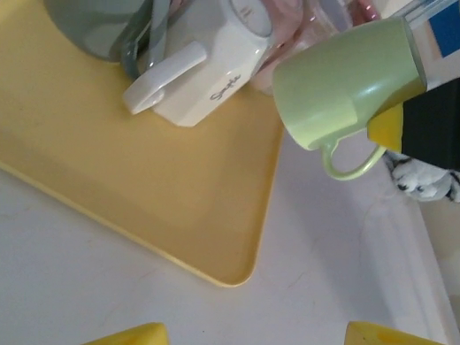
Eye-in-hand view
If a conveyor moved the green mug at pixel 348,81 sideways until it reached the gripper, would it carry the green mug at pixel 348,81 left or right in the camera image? left
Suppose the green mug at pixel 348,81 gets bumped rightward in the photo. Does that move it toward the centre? no
